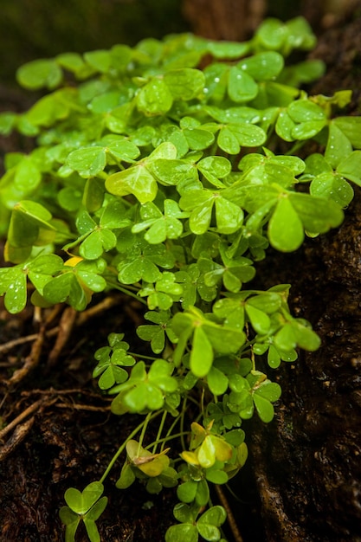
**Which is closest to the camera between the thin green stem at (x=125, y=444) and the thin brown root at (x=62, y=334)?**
the thin green stem

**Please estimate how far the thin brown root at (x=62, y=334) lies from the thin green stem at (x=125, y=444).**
I get 5.7 cm.

